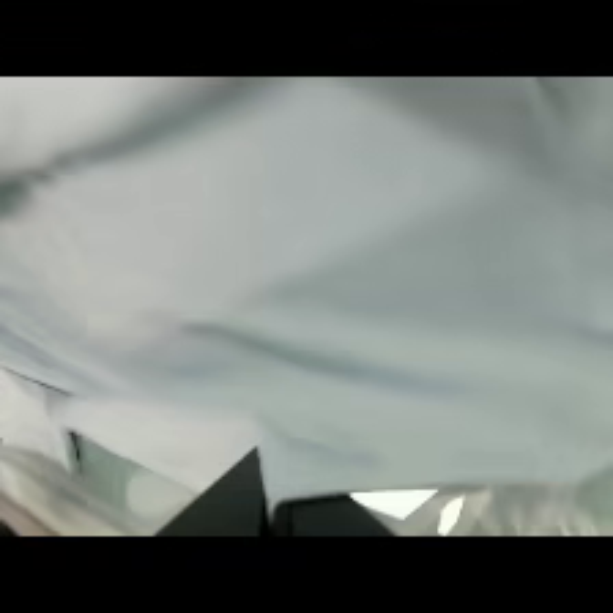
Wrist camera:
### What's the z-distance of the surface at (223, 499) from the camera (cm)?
About 14.9 cm from the camera.

